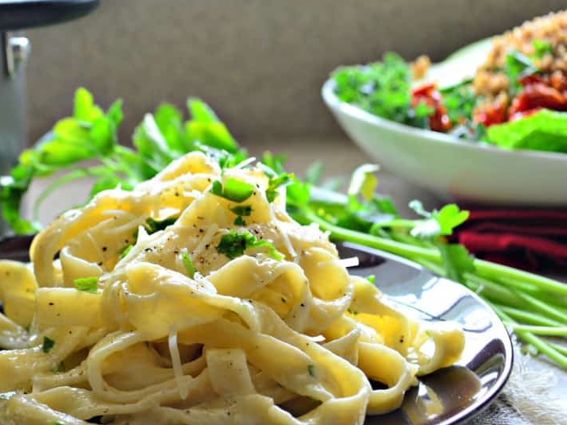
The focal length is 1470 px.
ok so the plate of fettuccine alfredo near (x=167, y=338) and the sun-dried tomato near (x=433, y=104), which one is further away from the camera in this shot Looks like the sun-dried tomato.
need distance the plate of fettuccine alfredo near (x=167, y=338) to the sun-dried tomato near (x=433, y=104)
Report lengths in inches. About 13.7 in apart.
